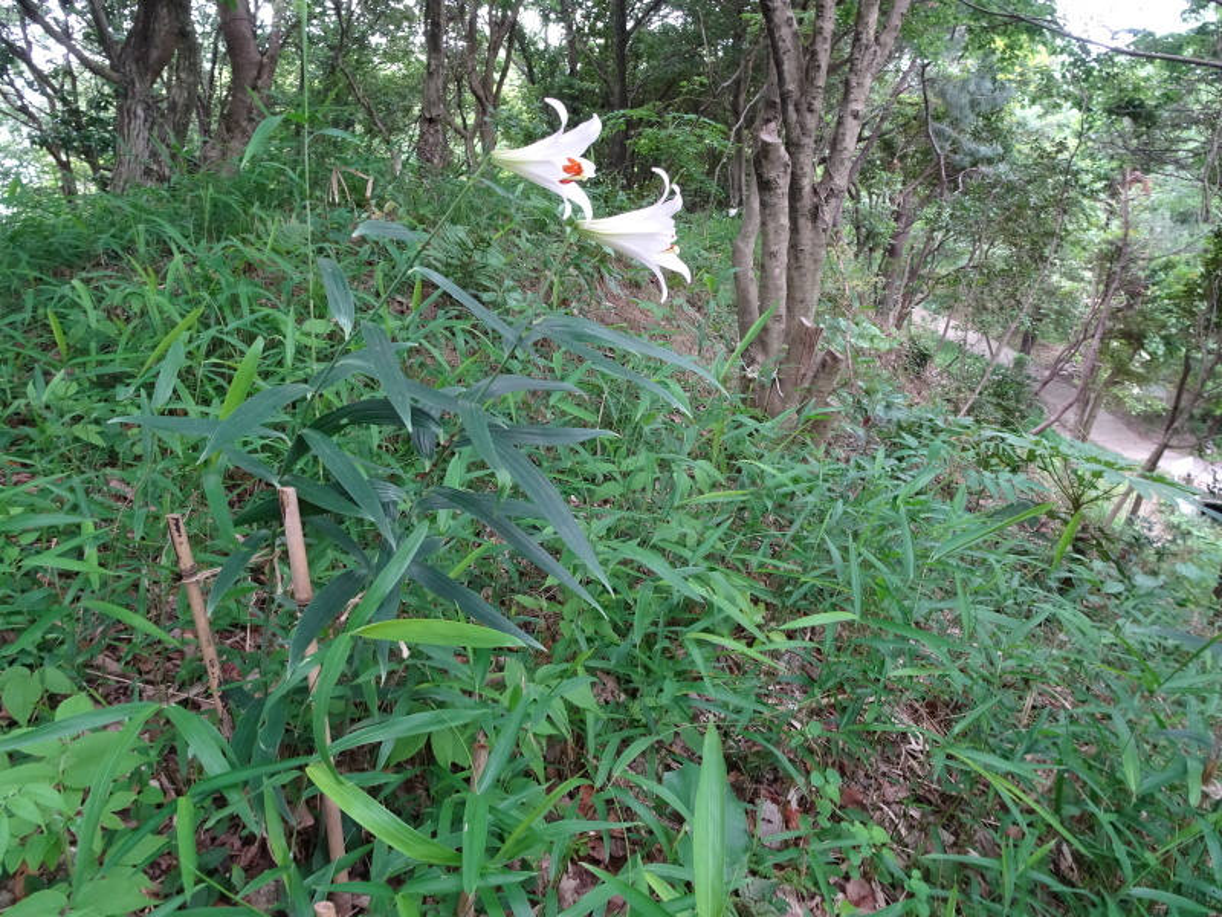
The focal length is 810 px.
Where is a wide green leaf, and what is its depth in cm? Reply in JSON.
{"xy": [437, 633], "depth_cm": 74.0}
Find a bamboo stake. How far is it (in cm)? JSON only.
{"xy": [199, 615], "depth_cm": 93.7}
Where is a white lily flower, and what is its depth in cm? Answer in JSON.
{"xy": [645, 234], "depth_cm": 85.5}
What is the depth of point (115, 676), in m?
1.251
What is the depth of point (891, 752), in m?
1.403
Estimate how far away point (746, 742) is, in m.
1.356
